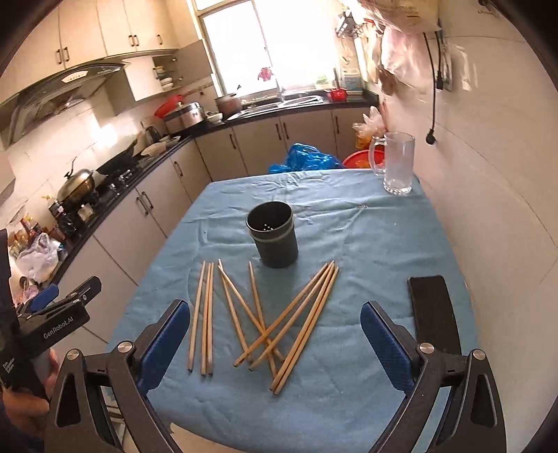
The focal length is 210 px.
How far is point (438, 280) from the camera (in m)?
0.287
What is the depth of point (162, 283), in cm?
43.7
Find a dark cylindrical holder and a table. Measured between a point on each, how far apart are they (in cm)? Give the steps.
Dark cylindrical holder: pixel (274, 235), depth ≈ 34.4 cm
Table: pixel (366, 244), depth ≈ 39.7 cm
Offset across the image ≈ 18.3 cm
Depth offset = 39.7 − 34.4 = 5.3 cm
Straight-line distance = √(offset across the image² + depth offset²) = √(18.3² + 5.3²) = 19.1 cm
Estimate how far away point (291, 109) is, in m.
1.274
